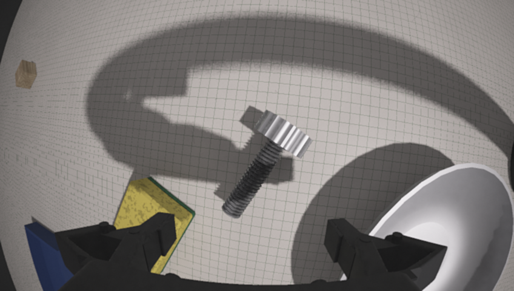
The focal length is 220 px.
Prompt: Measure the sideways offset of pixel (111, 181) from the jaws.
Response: left by 0.148 m

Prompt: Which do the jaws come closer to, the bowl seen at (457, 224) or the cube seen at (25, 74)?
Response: the bowl

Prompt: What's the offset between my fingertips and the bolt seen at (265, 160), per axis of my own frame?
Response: right by 0.009 m, up by 0.025 m, forward by 0.051 m

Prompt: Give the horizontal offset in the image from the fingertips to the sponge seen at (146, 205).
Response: left by 0.083 m

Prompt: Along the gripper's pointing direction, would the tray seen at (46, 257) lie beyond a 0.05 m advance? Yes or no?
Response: yes

